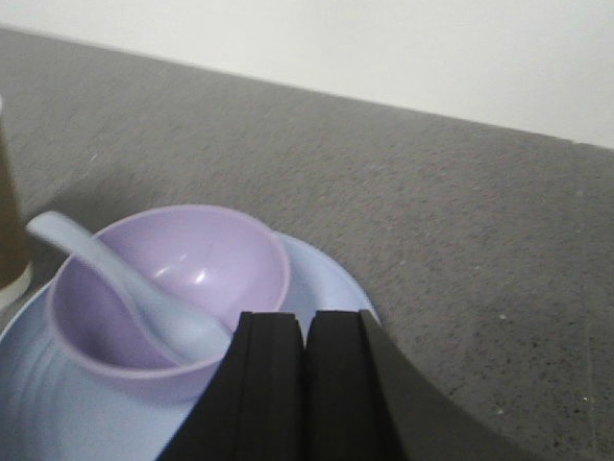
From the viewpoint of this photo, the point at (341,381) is 9.1 cm away.
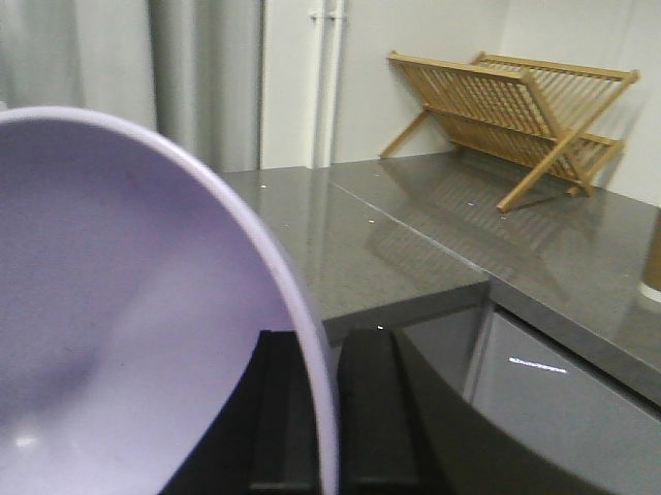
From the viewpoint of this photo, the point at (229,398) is 8.8 cm away.
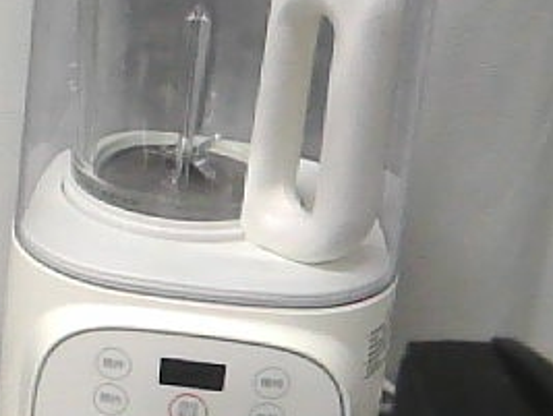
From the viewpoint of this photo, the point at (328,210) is 48.5 cm away.
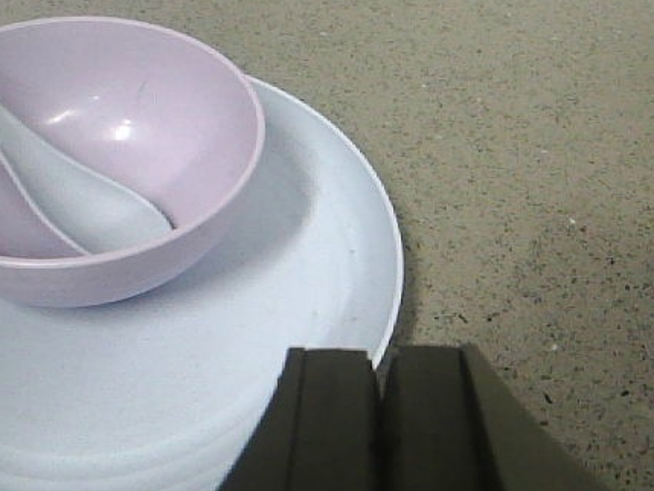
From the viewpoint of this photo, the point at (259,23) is 44.0 cm away.
